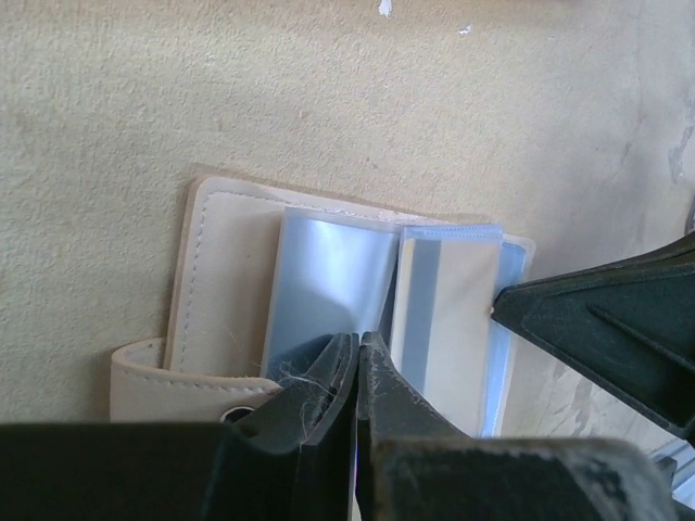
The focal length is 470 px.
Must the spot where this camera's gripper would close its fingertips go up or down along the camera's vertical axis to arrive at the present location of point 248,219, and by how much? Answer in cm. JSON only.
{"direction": "up", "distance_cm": 3.7}

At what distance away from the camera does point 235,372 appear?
133 millimetres

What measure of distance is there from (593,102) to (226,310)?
202 millimetres

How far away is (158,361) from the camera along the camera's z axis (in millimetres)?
121

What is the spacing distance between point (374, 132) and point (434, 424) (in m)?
0.097

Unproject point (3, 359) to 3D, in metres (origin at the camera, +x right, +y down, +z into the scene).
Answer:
(-0.071, 0.021, 0.102)

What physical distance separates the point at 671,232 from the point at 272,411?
356mm

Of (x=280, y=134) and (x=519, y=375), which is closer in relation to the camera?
(x=280, y=134)

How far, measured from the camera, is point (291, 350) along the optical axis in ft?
0.446

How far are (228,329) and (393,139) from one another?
78 mm

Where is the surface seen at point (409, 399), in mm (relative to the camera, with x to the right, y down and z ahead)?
(12, 26, 88)

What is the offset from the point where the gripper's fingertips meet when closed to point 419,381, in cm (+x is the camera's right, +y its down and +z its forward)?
(2.3, 1.8, 2.3)

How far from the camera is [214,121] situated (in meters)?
0.116

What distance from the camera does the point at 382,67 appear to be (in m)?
0.143

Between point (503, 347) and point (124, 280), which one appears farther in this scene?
point (503, 347)

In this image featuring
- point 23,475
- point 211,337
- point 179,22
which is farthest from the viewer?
point 211,337

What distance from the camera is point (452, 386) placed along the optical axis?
183 mm

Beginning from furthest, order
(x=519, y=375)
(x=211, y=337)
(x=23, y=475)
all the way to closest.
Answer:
(x=519, y=375)
(x=211, y=337)
(x=23, y=475)

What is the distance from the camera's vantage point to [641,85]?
0.248 meters

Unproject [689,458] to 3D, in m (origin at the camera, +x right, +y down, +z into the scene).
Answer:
(0.396, 0.230, 0.504)

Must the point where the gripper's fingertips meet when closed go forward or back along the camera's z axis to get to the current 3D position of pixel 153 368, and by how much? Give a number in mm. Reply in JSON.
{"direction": "back", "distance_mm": 34}

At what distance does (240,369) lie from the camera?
0.439 ft

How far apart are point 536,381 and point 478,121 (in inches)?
5.97

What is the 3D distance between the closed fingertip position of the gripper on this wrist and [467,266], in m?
0.056

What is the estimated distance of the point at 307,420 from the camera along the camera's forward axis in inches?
3.08

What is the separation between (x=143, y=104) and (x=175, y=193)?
0.068 feet
